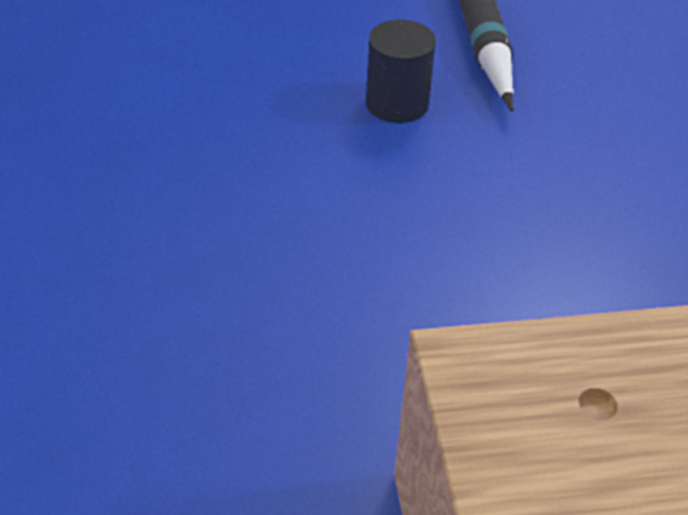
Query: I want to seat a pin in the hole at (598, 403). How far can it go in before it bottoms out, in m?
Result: 0.003
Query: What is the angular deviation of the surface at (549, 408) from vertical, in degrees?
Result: 90
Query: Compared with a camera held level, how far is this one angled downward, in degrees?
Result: 46
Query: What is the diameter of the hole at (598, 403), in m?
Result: 0.008
